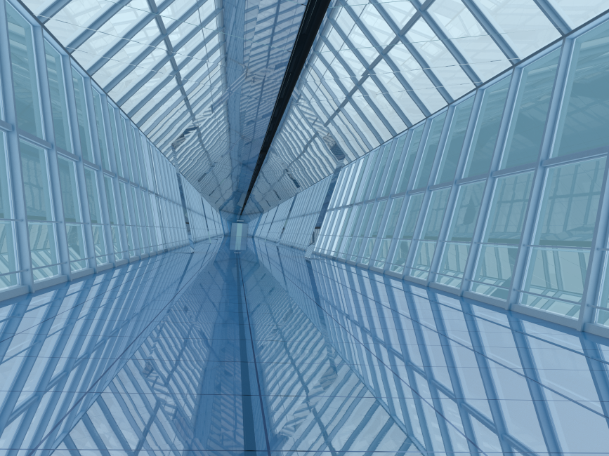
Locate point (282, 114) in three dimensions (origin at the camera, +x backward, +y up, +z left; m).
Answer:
(-14.39, 2.69, 0.56)

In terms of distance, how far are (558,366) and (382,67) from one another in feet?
20.6

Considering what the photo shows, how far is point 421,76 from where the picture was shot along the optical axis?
11.6m

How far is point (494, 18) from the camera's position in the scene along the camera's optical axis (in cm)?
814

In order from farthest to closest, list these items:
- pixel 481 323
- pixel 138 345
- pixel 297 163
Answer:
pixel 297 163 > pixel 481 323 > pixel 138 345

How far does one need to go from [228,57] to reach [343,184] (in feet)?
54.4

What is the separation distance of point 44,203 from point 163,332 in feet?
65.5

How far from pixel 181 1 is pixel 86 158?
19589 mm

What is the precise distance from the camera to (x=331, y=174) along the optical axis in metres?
36.7

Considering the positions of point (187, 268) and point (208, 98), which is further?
point (187, 268)

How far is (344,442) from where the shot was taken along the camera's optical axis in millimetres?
3295

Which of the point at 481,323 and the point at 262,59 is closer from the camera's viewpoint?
the point at 481,323

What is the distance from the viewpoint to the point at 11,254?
80.2 feet

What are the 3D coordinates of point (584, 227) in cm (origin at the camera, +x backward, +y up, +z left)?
(-3611, 2, -1638)

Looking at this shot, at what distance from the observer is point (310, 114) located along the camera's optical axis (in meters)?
14.3

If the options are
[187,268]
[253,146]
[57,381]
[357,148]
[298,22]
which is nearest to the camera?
[57,381]

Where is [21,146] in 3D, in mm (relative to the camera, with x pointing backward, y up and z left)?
(-26081, 3459, 12162)

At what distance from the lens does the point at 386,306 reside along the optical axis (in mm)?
9371

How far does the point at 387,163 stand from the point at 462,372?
17.1 meters

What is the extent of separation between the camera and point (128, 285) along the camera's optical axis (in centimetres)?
1068

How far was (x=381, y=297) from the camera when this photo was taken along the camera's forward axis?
10.6m

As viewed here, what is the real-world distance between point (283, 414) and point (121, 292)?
6367 millimetres

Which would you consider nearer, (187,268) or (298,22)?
(298,22)
